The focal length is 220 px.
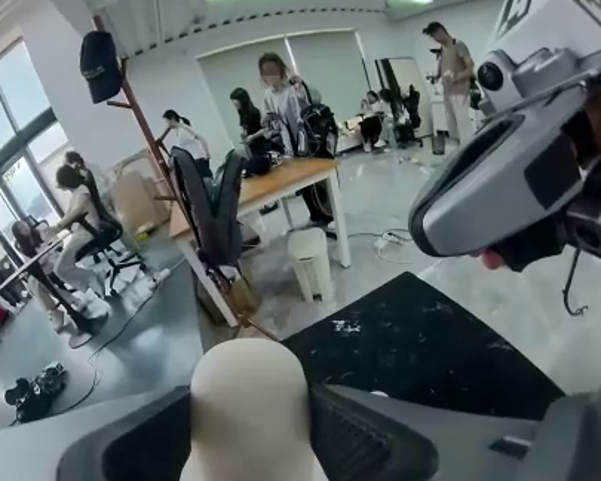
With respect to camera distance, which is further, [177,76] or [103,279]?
[177,76]

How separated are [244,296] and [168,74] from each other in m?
3.73

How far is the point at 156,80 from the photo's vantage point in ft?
9.03

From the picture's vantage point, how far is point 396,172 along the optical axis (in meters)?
3.26

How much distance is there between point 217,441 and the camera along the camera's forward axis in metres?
0.06

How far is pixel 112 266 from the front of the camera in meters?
1.70

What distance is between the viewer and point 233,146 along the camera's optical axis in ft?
12.13

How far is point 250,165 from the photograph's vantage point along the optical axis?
1481mm

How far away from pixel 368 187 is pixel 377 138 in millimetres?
2162

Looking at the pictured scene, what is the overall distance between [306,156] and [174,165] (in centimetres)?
114.9

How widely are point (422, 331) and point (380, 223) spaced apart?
2067mm

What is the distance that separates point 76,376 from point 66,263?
1008mm

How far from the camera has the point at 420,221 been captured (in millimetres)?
96

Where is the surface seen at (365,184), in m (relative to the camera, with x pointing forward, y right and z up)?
(3.060, 0.871, 0.741)

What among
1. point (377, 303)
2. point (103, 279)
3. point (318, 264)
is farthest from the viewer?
point (103, 279)

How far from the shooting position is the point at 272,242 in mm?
2261

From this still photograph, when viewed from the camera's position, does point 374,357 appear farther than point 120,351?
No

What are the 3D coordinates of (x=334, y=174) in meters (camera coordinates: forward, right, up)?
(1.365, 0.206, 0.391)

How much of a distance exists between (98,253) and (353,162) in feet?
13.39

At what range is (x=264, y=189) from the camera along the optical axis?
1.18 metres

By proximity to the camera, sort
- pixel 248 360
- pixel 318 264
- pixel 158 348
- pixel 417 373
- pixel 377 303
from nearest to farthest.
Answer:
pixel 248 360, pixel 417 373, pixel 377 303, pixel 158 348, pixel 318 264

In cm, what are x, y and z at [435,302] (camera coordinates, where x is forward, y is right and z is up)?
(23.2, 15.0, -6.2)
